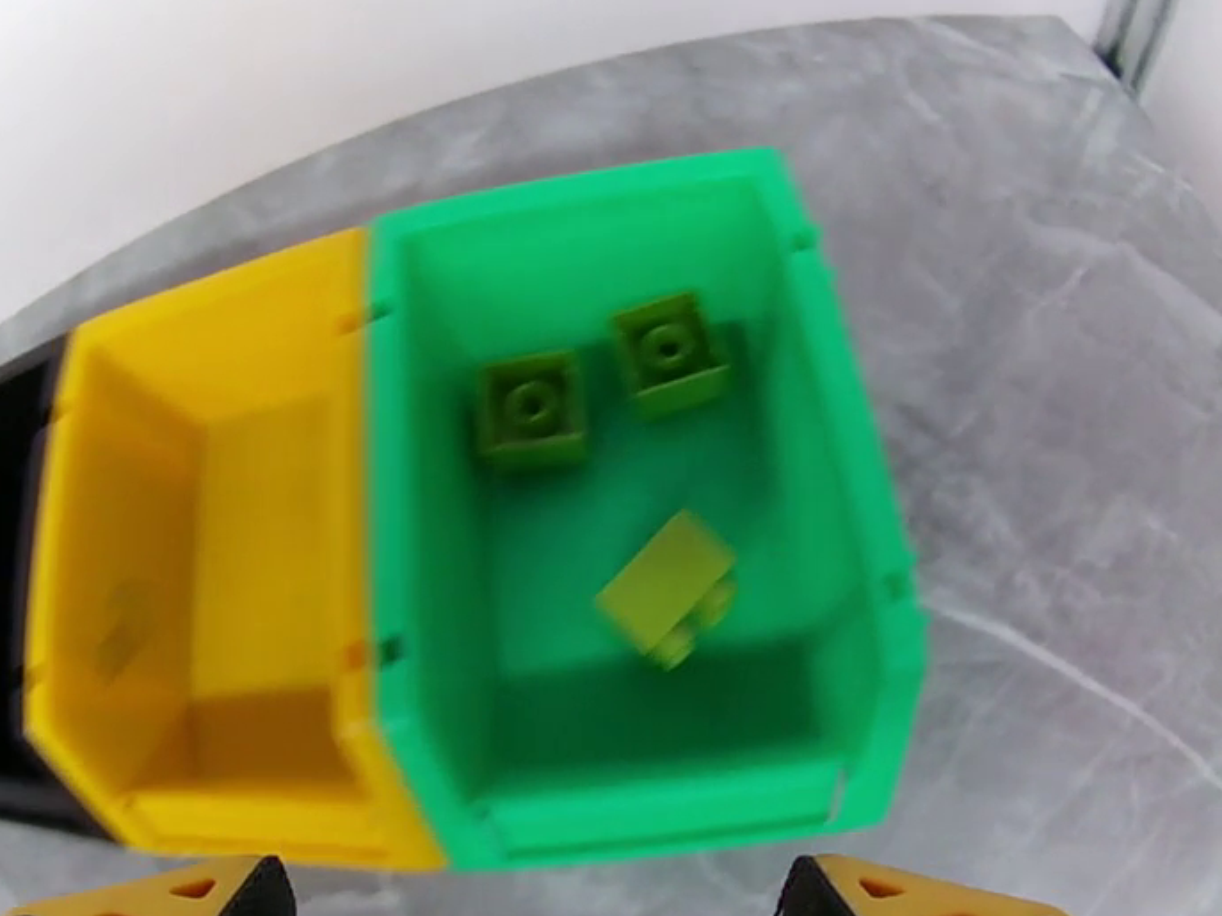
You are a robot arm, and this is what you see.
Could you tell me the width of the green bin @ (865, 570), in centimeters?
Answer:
11.8 centimeters
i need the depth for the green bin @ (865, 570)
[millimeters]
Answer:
151 millimeters
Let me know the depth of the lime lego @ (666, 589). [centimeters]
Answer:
18.4 centimeters
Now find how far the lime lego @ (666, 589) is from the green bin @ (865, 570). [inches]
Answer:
2.0 inches
